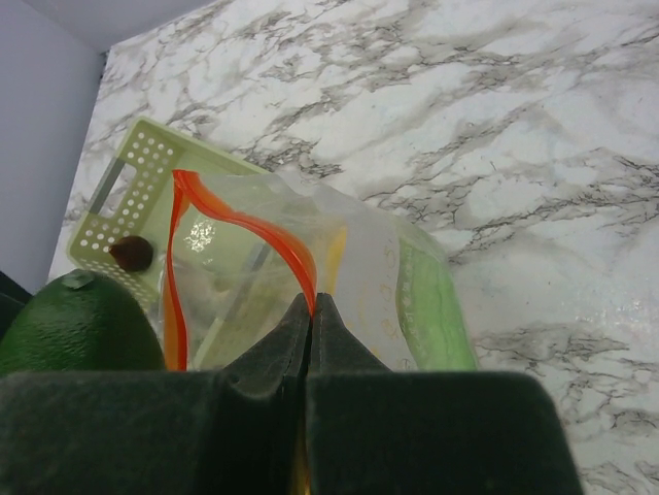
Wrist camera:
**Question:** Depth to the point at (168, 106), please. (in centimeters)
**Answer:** 64.4 centimeters

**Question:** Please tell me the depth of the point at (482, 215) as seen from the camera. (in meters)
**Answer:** 0.373 meters

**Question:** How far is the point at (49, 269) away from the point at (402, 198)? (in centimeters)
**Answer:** 64.0 centimeters

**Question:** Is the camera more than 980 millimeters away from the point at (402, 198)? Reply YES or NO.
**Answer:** NO

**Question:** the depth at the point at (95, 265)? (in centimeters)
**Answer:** 52.6 centimeters

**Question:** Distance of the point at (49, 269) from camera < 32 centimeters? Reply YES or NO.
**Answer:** NO

